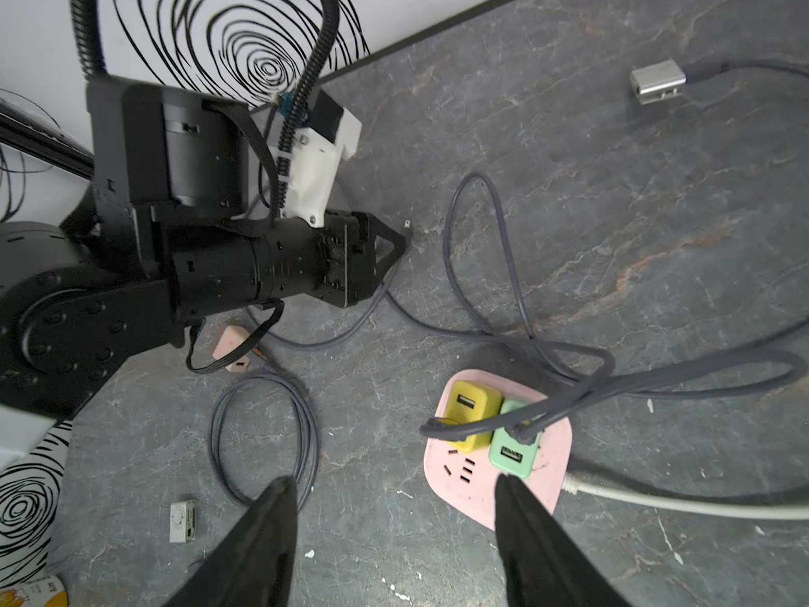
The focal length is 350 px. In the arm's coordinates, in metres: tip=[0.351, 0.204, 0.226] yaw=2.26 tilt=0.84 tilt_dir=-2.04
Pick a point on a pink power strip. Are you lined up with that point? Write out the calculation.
Pink power strip: at (479, 486)
Going straight down, the gripper lands at: (488, 444)
Gap right in the image ≈ -0.016 m
Gap up in the image ≈ -0.032 m
Image right, in the arm's axes = (cos(yaw), sin(yaw)) = (cos(2.26), sin(2.26)) = (-0.636, 0.772)
Image up, in the arm's axes = (-sin(yaw), cos(yaw)) = (-0.772, -0.636)
Move = gap right × image right + gap up × image up = -0.016 × (-0.636, 0.772) + (-0.032) × (-0.772, -0.636) = (0.035, 0.008) m
New position = tip + move = (0.351, 0.204) + (0.035, 0.008) = (0.386, 0.212) m
Length of the move = √(0.035² + 0.008²) = 0.036 m
Lined up (within 0.02 m)? 0.036 ≥ 0.02, so no
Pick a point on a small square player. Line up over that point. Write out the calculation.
Small square player: at (182, 520)
Going straight down, the gripper lands at: (488, 444)
Gap right in the image ≈ -0.363 m
Gap up in the image ≈ -0.099 m
Image right, in the arm's axes = (cos(yaw), sin(yaw)) = (cos(2.26), sin(2.26)) = (-0.636, 0.772)
Image up, in the arm's axes = (-sin(yaw), cos(yaw)) = (-0.772, -0.636)
Move = gap right × image right + gap up × image up = -0.363 × (-0.636, 0.772) + (-0.099) × (-0.772, -0.636) = (0.307, -0.217) m
New position = tip + move = (0.351, 0.204) + (0.307, -0.217) = (0.658, -0.013) m
Length of the move = √(0.307² + (-0.217)²) = 0.376 m
Lined up to begin with (within 0.02 m)? 0.376 ≥ 0.02, so no
